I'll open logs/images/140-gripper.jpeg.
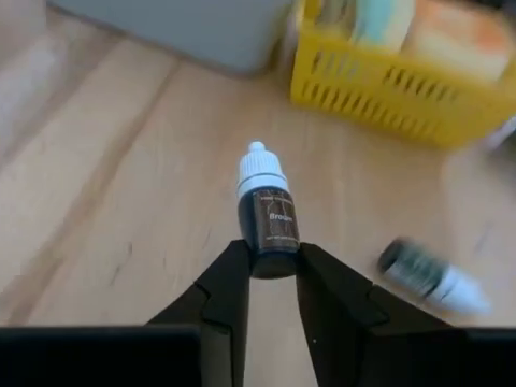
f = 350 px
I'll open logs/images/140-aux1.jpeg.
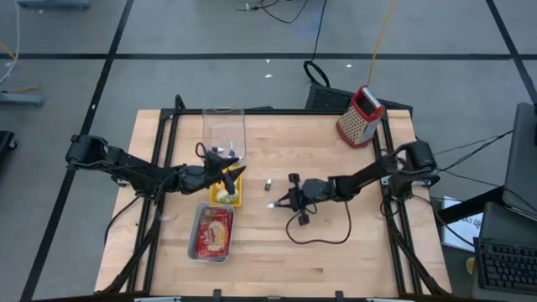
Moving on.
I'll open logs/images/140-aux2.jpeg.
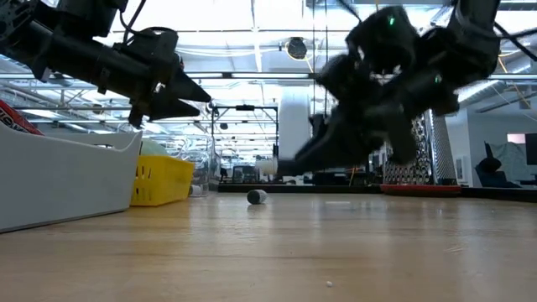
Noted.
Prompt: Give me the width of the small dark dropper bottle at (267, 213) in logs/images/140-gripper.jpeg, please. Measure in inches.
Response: 0.7

